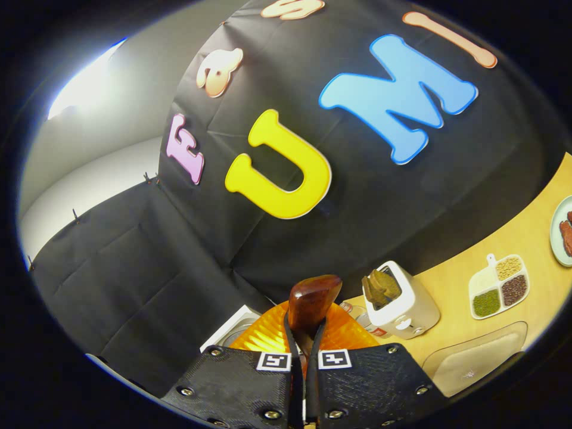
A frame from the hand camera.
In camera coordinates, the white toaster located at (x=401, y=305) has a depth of 304 millimeters.
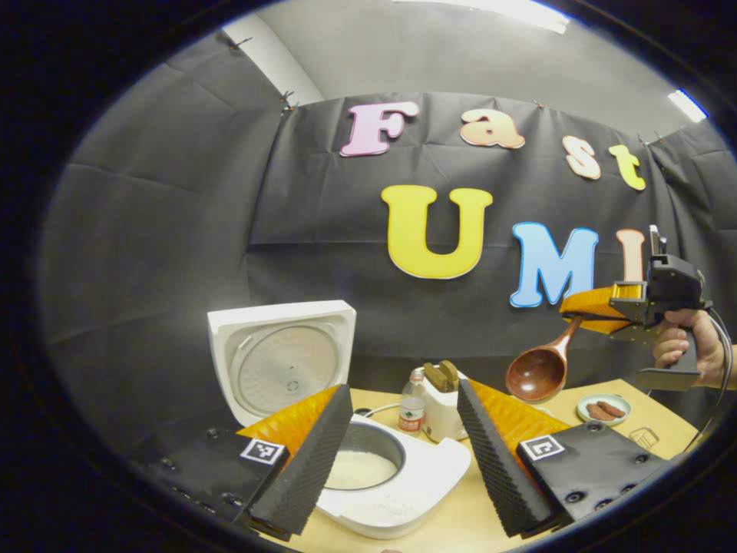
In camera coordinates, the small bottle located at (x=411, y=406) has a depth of 533 millimeters.
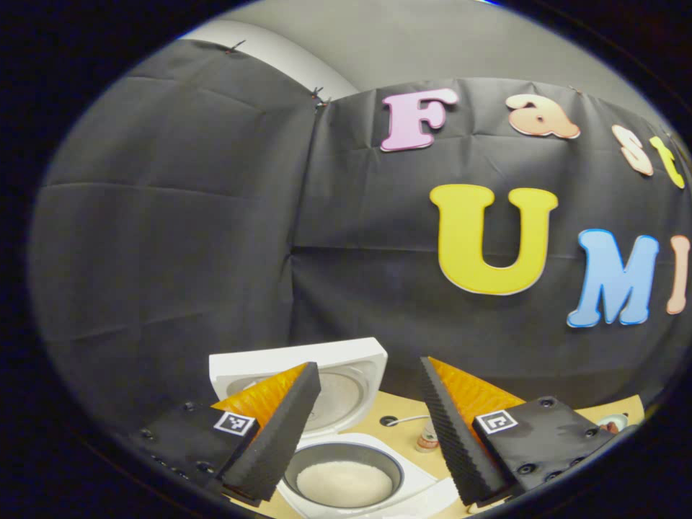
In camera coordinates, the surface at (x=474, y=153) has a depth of 540 millimeters.
